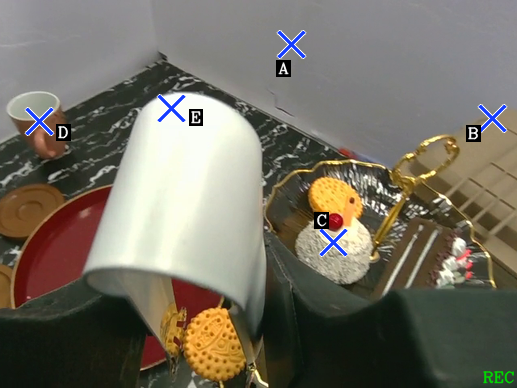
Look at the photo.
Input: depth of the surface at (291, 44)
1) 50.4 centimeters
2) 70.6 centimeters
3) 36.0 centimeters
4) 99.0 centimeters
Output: 2)
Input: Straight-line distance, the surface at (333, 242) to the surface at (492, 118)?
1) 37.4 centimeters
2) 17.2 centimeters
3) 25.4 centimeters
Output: 1)
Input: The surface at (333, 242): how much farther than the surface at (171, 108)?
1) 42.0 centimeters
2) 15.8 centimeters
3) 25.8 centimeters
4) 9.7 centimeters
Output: 2)
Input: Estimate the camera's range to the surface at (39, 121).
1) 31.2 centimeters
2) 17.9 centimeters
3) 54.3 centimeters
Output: 3)
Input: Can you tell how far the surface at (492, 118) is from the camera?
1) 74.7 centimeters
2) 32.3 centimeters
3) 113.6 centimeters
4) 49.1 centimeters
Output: 4)
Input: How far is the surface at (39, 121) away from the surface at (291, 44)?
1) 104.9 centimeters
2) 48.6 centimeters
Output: 2)
